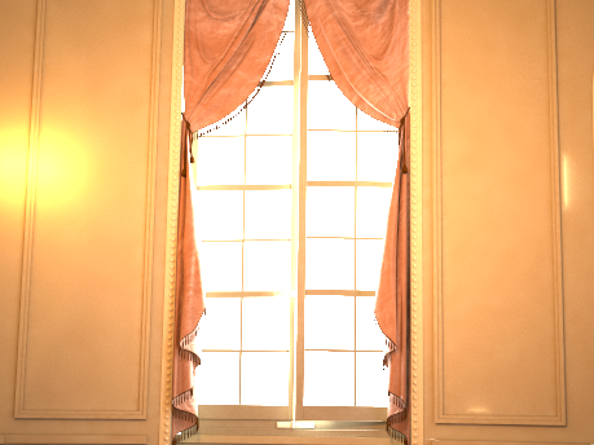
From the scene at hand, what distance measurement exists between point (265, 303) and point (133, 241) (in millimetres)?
827

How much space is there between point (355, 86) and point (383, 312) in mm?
1283

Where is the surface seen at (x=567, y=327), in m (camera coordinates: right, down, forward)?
(1.36, 0.53, 5.75)

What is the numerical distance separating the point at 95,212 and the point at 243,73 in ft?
3.78

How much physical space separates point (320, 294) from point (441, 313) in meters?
0.73

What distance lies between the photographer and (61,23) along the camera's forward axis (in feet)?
21.4

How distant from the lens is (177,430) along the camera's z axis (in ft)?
20.7

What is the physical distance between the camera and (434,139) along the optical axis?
6.23 m

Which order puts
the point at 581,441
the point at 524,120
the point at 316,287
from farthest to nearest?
the point at 316,287
the point at 524,120
the point at 581,441

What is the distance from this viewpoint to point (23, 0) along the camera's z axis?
21.3 ft

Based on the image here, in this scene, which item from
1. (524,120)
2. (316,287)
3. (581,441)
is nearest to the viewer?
(581,441)

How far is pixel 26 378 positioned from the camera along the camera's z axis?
20.3ft

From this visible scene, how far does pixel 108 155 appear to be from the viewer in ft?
21.2

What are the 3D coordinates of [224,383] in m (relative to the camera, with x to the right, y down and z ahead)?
(-0.41, 0.91, 6.53)

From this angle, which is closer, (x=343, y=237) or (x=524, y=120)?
(x=524, y=120)

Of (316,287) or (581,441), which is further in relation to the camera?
(316,287)

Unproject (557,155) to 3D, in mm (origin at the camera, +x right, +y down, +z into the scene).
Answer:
(1341, -344, 5882)

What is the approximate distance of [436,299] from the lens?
6.09 meters

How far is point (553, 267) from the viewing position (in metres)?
5.84

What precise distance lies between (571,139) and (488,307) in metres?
0.97

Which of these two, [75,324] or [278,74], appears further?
[278,74]

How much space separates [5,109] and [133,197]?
852 mm

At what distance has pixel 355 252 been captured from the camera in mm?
6458
